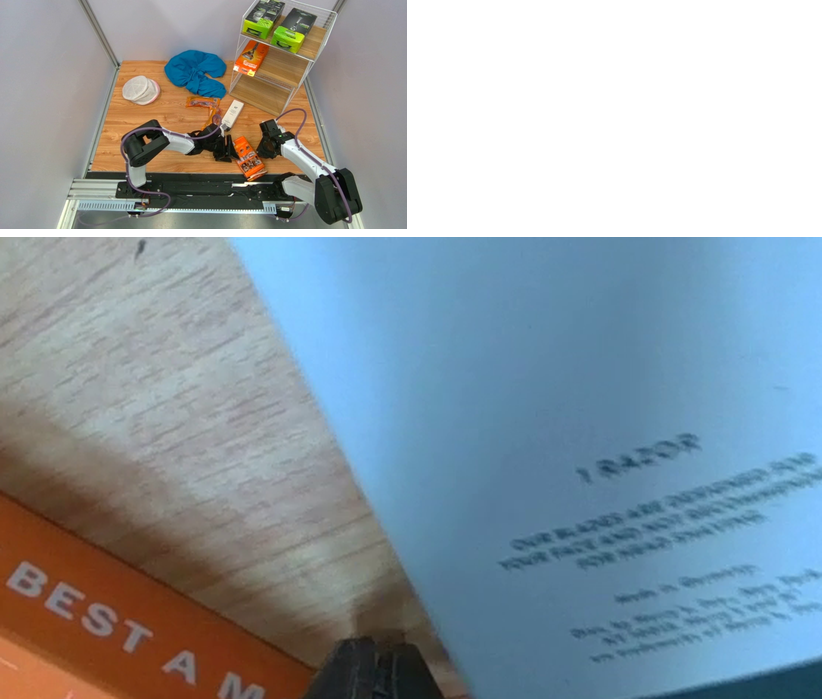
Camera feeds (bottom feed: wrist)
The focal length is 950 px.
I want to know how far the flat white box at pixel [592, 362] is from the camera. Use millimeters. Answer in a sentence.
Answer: The range from the camera to the flat white box at pixel [592, 362] is 87 millimeters.
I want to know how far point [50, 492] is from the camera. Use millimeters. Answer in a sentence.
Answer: The range from the camera to point [50, 492] is 144 millimeters.
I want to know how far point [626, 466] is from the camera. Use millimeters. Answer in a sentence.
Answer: The range from the camera to point [626, 466] is 92 millimeters.
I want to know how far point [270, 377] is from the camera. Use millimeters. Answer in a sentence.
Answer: The range from the camera to point [270, 377] is 131 millimeters.
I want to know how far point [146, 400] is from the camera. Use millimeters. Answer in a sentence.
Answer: The range from the camera to point [146, 400] is 135 millimeters.
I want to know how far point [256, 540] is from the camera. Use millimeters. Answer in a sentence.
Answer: The range from the camera to point [256, 540] is 144 millimeters.
